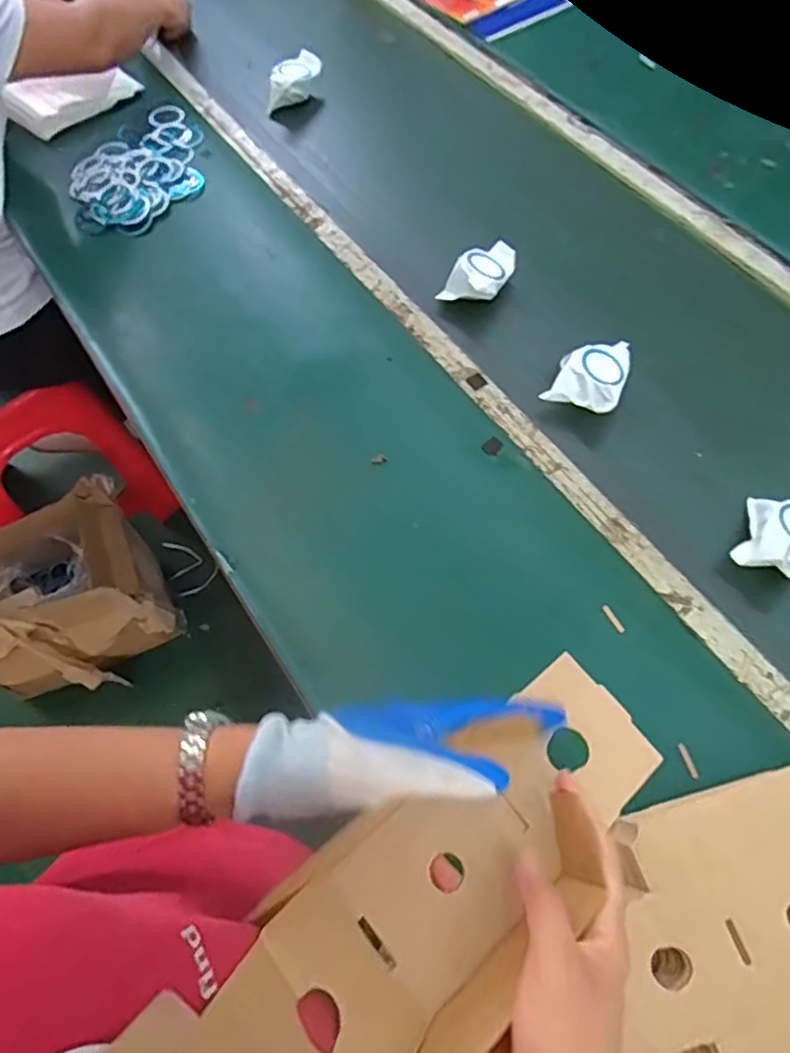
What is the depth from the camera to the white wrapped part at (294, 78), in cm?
107.9
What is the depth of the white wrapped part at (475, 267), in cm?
84.9
